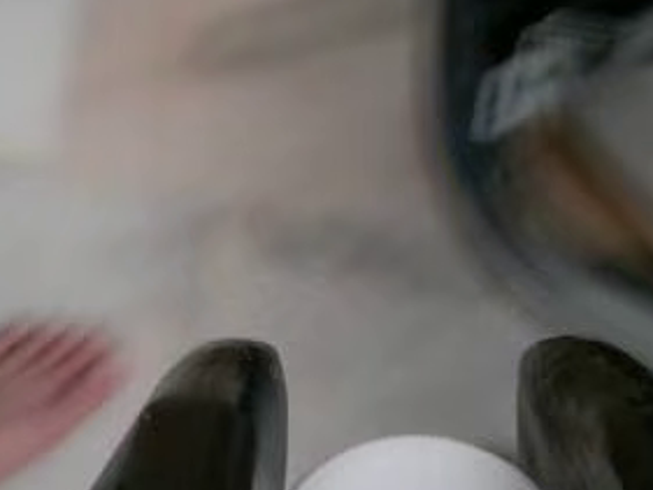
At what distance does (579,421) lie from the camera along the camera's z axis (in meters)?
0.08

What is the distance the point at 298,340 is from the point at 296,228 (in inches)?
2.91

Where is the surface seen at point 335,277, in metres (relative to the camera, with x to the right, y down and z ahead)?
(0.006, 0.021, 0.625)

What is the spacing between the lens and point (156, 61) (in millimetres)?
655

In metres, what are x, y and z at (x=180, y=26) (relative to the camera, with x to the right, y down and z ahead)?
(-0.100, -0.149, 0.657)

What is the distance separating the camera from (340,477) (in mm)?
87

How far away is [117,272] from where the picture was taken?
2.106 ft

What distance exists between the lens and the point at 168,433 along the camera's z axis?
7.6cm

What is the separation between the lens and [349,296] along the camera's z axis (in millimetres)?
622

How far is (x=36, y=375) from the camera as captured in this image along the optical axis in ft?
2.05

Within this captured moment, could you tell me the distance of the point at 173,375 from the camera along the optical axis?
0.09m

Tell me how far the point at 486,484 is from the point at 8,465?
583 mm

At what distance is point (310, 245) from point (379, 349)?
3.27 inches

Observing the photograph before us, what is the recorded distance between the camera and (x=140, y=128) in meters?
0.65

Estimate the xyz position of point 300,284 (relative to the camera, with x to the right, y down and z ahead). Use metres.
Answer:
(-0.017, 0.026, 0.627)
